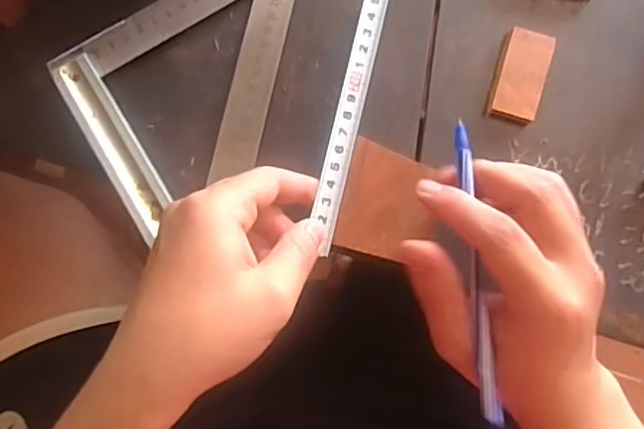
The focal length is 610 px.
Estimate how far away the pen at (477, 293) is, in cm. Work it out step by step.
Opposite edges: (456, 124), (495, 427)
True size across the line of sight ≈ 14.5 cm
Size in the image = √((495 − 456)² + (427 − 124)²) = 305 px
Depth = focal length × true size ÷ size in the image = 610 × 14.5 ÷ 305 = 29.0 cm
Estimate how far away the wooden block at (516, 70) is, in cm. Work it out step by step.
Opposite edges: (533, 31), (508, 120)
True size across the line of sight ≈ 5.7 cm
Size in the image = √((533 − 508)² + (120 − 31)²) = 92 px
Depth = focal length × true size ÷ size in the image = 610 × 5.7 ÷ 92 = 37.8 cm
